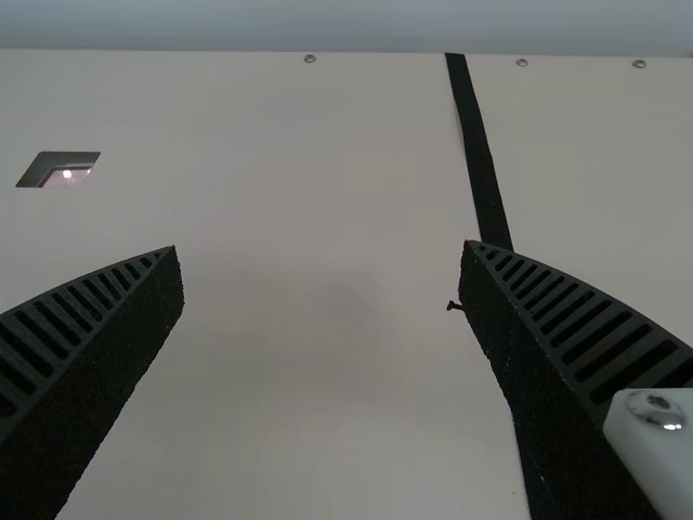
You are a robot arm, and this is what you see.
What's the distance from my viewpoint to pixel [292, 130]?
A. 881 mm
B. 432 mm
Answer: B.
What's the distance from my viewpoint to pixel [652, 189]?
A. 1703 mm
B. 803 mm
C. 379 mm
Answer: C.
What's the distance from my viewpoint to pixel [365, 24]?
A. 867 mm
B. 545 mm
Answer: B.
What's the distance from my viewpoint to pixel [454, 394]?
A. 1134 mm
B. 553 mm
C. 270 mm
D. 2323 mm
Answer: C.
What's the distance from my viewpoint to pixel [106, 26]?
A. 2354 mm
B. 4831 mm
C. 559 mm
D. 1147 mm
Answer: C.
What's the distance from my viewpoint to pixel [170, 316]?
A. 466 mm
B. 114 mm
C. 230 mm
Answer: B.
